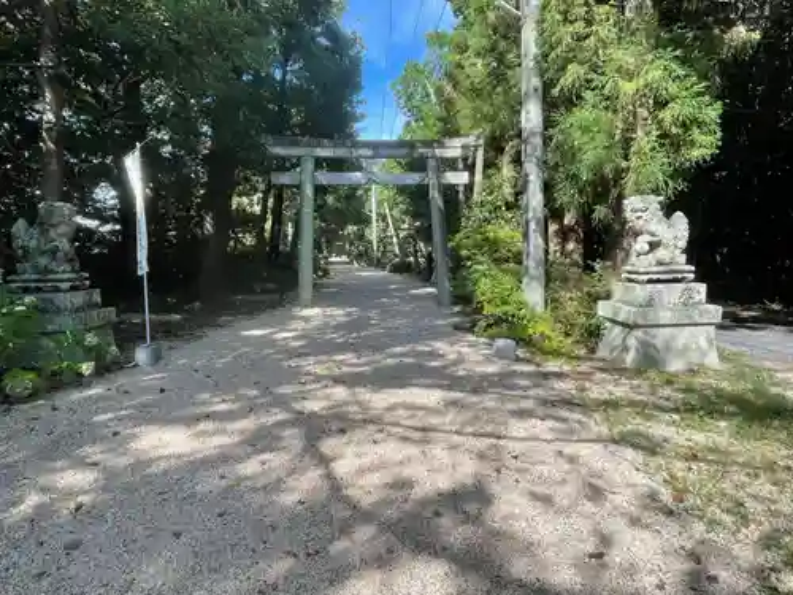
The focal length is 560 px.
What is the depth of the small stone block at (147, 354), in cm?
567.6
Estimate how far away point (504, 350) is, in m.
5.828
